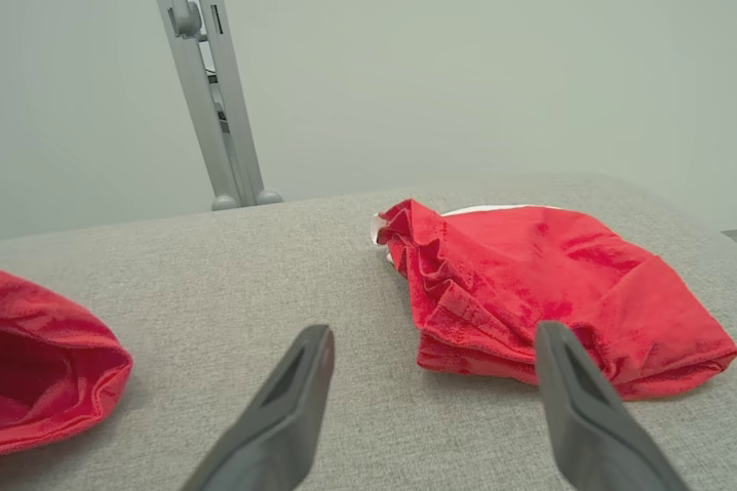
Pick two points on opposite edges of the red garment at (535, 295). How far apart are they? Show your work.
Actual size ≈ 15.5 cm
Edges: (404, 276), (717, 322)
Apparent size = √((717 - 404)² + (322 - 276)²) = 316 px
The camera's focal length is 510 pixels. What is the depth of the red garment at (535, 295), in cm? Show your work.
Distance from the camera = focal length × actual size / apparent size = 510 × 15.5 / 316 = 25.0 cm
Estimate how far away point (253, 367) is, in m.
0.26
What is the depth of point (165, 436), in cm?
22.9
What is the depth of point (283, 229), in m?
0.40
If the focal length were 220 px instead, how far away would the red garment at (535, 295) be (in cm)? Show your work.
Distance from the camera = focal length × actual size / apparent size = 220 × 15.5 / 316 = 10.8 cm
